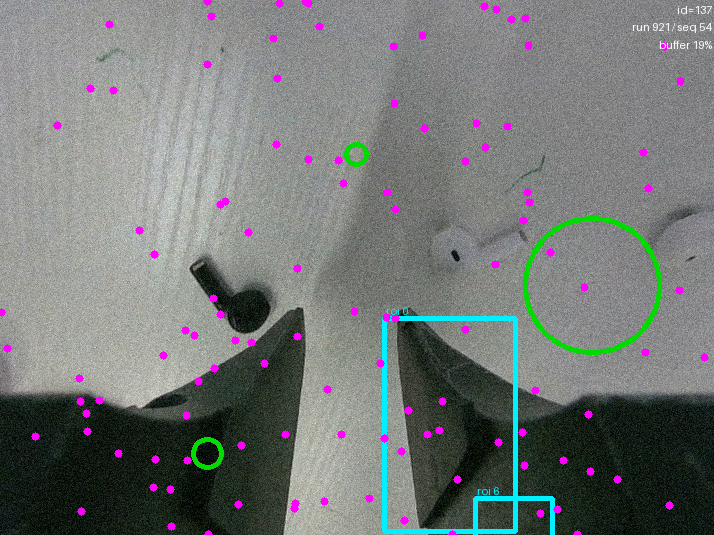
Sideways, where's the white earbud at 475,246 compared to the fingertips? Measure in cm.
It's 4.2 centimeters right.

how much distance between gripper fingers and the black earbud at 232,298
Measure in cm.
That's about 4.5 centimeters.

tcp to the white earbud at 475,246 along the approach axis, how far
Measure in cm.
Roughly 1.7 centimeters ahead of the tips.

